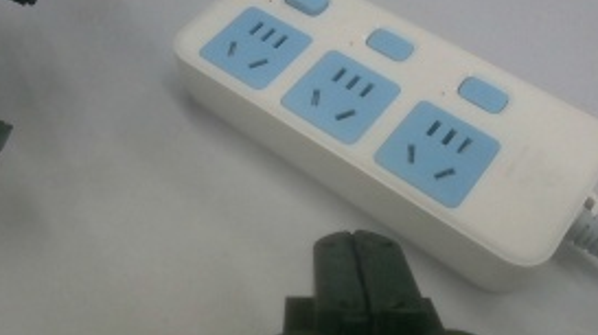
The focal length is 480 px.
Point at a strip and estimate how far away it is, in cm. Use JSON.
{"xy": [395, 130], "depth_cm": 17.2}
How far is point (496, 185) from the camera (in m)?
0.163
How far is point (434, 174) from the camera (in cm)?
16.5
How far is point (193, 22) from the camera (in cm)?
19.7
